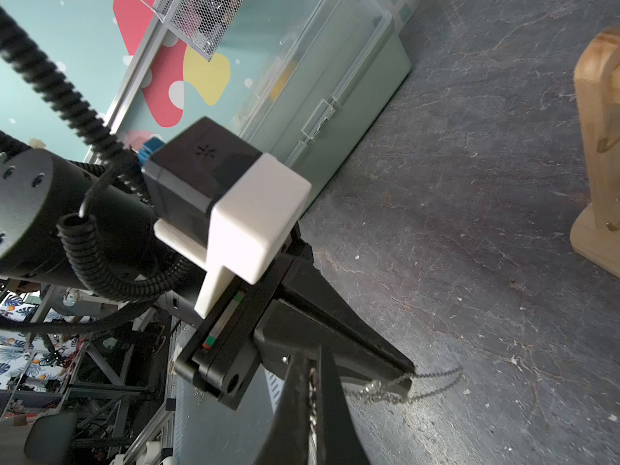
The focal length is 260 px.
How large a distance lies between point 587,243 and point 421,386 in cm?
21.2

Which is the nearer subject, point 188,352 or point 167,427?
point 188,352

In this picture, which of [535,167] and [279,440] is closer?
[279,440]

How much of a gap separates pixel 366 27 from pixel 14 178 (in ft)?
1.741

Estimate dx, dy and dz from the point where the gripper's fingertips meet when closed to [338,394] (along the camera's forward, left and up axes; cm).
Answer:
(-2.0, -0.8, 0.4)

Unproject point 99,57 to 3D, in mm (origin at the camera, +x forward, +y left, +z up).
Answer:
(522, 433, 337)

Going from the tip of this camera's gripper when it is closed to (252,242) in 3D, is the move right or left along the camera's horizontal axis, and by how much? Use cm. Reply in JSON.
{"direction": "left", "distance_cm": 2.0}

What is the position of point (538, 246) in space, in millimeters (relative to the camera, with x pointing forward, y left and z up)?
(275, -241, -13)

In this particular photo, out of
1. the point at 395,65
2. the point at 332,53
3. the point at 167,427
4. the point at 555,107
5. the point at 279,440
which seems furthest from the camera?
the point at 167,427

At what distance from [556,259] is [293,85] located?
0.453 m

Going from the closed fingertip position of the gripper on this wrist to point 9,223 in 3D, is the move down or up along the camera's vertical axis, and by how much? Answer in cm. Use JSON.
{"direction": "up", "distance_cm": 5.2}

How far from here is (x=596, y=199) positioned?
200 mm

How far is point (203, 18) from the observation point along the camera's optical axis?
0.451m

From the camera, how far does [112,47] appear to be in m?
0.520

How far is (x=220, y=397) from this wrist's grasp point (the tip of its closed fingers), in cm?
6.3

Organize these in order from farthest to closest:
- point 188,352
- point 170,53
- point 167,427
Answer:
point 167,427 > point 170,53 > point 188,352

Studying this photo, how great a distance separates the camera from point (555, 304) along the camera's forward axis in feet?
0.820

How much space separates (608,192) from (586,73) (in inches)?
4.21

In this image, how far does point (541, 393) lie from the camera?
0.776 ft

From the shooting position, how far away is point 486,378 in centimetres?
26.8

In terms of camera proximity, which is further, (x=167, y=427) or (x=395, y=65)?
(x=167, y=427)

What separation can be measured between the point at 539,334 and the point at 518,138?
0.222 meters

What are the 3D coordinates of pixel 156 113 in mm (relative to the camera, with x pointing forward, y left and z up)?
(598, 359, 259)

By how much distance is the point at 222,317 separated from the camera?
134 mm

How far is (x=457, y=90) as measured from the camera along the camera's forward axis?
428mm

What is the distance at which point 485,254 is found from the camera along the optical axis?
309 millimetres

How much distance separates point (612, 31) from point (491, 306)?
237mm
